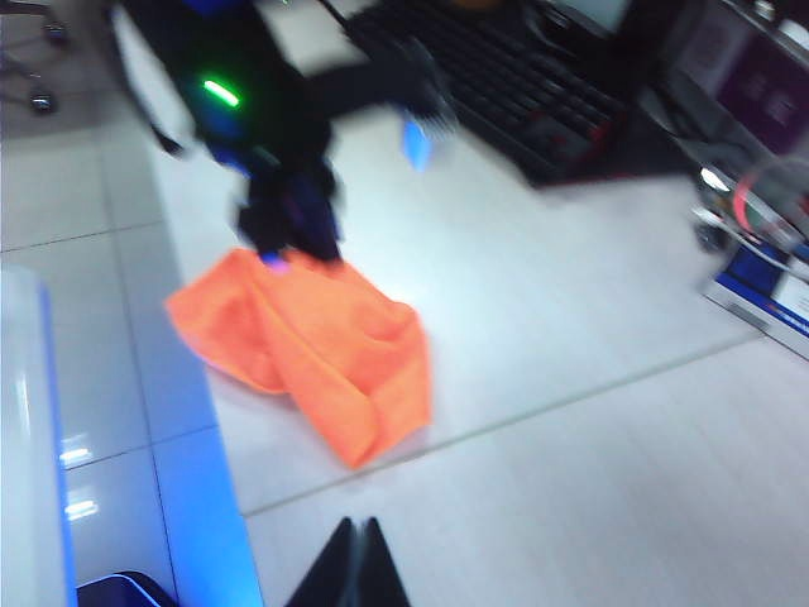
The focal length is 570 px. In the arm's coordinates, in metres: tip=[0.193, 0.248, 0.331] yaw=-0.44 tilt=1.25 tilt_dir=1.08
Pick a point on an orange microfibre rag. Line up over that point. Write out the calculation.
Orange microfibre rag: pixel (310, 331)
Going straight down, the gripper lands: below the image
Gap right in the image: about -0.034 m
Gap up in the image: about 0.232 m
Image right, in the arm's axes = (cos(yaw), sin(yaw)) = (cos(-0.44), sin(-0.44)) = (0.905, -0.426)
Image up, in the arm's axes = (-sin(yaw), cos(yaw)) = (0.426, 0.905)
Move = gap right * image right + gap up * image up = -0.034 * (0.905, -0.426) + 0.232 * (0.426, 0.905) = (0.068, 0.224) m
Goal = tip + move = (0.193, 0.248) + (0.068, 0.224) = (0.261, 0.472) m
Length of the move = sqrt(0.068^2 + 0.224^2) = 0.234 m
Lined up already (within 0.02 m)? 0.234 >= 0.02, so no
